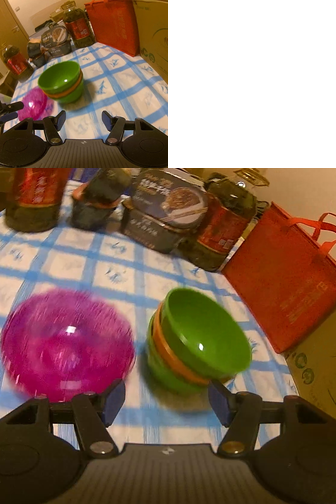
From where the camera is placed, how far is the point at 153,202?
514 millimetres

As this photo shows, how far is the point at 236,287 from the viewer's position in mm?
664

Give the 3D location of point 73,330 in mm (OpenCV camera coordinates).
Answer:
(-146, -9, 326)

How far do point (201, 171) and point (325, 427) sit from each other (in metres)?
1.669

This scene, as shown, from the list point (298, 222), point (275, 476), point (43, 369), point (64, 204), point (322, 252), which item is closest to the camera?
point (275, 476)

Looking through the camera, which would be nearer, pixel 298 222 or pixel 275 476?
pixel 275 476

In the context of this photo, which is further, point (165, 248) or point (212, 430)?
point (165, 248)

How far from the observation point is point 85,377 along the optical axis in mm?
289

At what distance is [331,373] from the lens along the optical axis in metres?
0.420

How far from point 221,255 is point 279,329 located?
0.279 meters

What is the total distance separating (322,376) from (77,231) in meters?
0.720

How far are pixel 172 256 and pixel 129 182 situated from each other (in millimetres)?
250

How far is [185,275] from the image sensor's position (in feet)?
1.933

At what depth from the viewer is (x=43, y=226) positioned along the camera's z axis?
0.443 metres

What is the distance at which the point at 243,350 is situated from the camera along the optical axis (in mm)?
330

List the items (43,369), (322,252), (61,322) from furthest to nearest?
(322,252) → (61,322) → (43,369)

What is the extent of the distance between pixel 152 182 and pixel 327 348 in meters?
0.617

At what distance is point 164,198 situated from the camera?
1.667 feet

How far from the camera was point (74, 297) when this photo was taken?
32.8 cm

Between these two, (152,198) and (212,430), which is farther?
(152,198)

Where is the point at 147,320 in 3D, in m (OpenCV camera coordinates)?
(-0.040, -0.030, 0.423)

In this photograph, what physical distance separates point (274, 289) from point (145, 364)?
41.7 centimetres

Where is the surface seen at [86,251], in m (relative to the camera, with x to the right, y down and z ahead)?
(-0.190, -0.195, 0.470)
